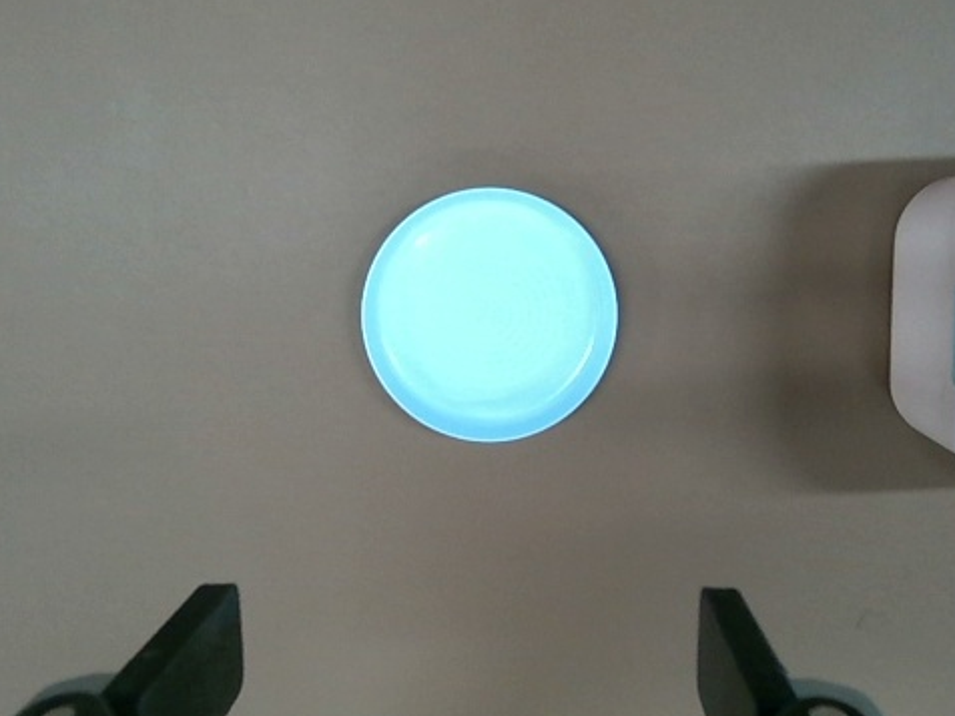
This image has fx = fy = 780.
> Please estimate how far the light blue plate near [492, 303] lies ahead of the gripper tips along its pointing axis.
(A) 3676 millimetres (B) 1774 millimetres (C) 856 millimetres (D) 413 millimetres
D
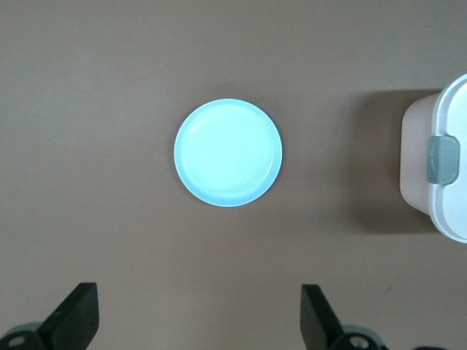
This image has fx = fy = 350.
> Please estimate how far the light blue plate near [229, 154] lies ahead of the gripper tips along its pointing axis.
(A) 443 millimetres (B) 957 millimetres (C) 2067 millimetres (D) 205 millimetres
A
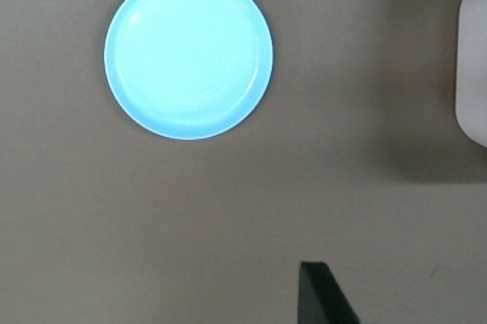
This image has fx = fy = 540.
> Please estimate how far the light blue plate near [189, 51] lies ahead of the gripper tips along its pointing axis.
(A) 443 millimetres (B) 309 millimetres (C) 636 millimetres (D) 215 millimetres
A
